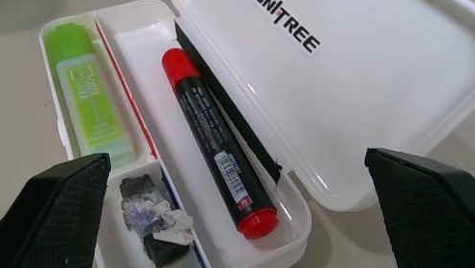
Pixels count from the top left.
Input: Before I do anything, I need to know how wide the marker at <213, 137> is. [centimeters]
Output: 1.8 cm.
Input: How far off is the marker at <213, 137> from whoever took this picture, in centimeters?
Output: 19.0 cm.
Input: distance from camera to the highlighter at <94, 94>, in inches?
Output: 8.5 in.
